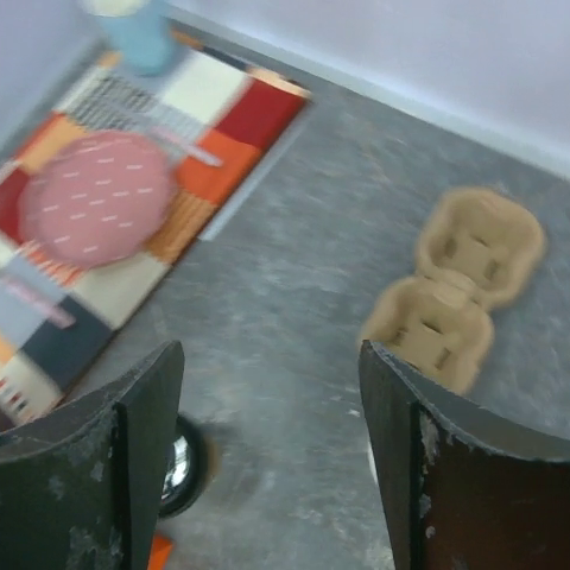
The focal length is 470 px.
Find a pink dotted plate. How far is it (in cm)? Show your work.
Position in the image: (101, 196)
Endpoints: (48, 254), (153, 143)
Size in pixels = sqrt((153 - 48)^2 + (254 - 143)^2) = 153 px
True size ≈ 19.2 cm
Depth = focal length * true size / size in pixels = 470 * 19.2 / 153 = 59.0 cm
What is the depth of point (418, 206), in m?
0.534
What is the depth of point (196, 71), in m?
0.645
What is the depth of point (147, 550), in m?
0.104
